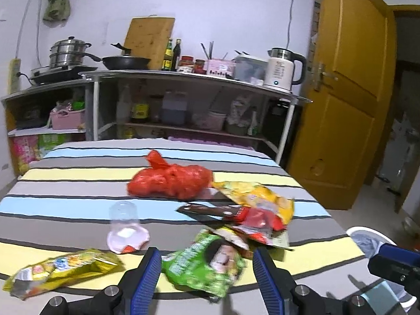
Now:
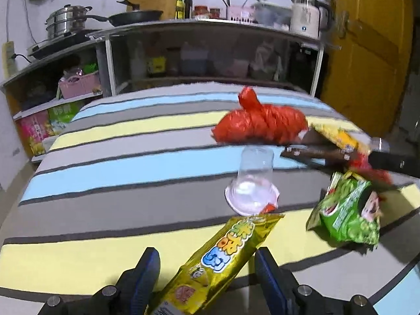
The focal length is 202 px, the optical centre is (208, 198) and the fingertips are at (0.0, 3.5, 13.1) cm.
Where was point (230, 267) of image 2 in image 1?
[66, 273]
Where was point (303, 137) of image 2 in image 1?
[215, 193]
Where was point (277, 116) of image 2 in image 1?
[175, 174]
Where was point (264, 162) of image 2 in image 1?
[124, 214]
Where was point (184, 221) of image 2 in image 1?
[73, 247]
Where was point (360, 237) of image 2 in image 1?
[198, 285]
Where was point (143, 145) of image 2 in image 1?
[78, 190]
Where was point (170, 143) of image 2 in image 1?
[96, 191]
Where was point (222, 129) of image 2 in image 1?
[132, 184]
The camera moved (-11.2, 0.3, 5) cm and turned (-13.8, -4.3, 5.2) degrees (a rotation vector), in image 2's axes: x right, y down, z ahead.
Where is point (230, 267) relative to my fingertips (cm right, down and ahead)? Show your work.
In image 1: (66, 273)
Lens distortion: too large to triangulate
Depth by eye ≈ 10.6 cm
Right of the camera ≈ 1.2 cm
Down from the camera ≈ 3.8 cm
From the fingertips = (right, down, depth) - fingertips = (1.2, 3.8, 10.6) - (0.0, 3.5, 13.1) = (1.2, 0.3, -2.5) cm
If I closed now, would that point be between the fingertips? yes
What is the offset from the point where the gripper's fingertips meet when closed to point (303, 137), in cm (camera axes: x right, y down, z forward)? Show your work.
In image 1: (215, 193)
Lens distortion: too large to triangulate
Depth by eye ≈ 26.3 cm
Right of the camera ≈ 13.9 cm
Down from the camera ≈ -8.9 cm
From the fingertips = (right, down, depth) - fingertips = (13.9, -8.9, 26.3) - (0.0, 3.5, 13.1) = (13.9, -12.4, 13.2) cm
If I closed now, would that point be between the fingertips? no
